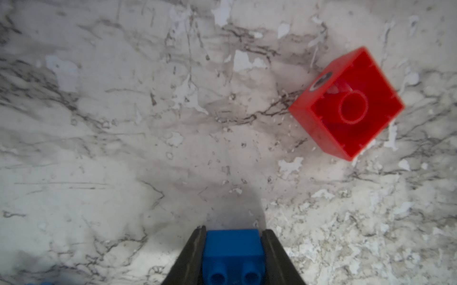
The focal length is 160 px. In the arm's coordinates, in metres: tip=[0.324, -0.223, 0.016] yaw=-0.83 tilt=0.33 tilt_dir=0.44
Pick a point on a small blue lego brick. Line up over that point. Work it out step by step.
Small blue lego brick: at (232, 249)
Going straight down, the gripper lands at: (230, 235)
Gap right in the image ≈ -0.001 m
Gap up in the image ≈ 0.004 m
Image right, in the arm's axes = (cos(yaw), sin(yaw)) = (cos(-0.83), sin(-0.83)) = (0.675, -0.738)
Image up, in the arm's axes = (-sin(yaw), cos(yaw)) = (0.738, 0.675)
Move = gap right * image right + gap up * image up = -0.001 * (0.675, -0.738) + 0.004 * (0.738, 0.675) = (0.002, 0.003) m
New position = tip + move = (0.324, -0.223) + (0.002, 0.003) = (0.326, -0.220) m
Distance to move = sqrt(0.002^2 + 0.003^2) = 0.004 m
Lined up before moving (within 0.02 m)? 0.004 < 0.02, so yes
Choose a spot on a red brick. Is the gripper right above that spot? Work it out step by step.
Red brick: at (346, 104)
Going straight down, the gripper lands at: (230, 235)
Gap right in the image ≈ 0.051 m
Gap up in the image ≈ 0.071 m
Image right, in the arm's axes = (cos(yaw), sin(yaw)) = (cos(-0.83), sin(-0.83)) = (0.675, -0.738)
Image up, in the arm's axes = (-sin(yaw), cos(yaw)) = (0.738, 0.675)
Move = gap right * image right + gap up * image up = 0.051 * (0.675, -0.738) + 0.071 * (0.738, 0.675) = (0.087, 0.010) m
New position = tip + move = (0.324, -0.223) + (0.087, 0.010) = (0.411, -0.213) m
Distance to move = sqrt(0.087^2 + 0.010^2) = 0.088 m
Lined up (within 0.02 m)? 0.088 >= 0.02, so no
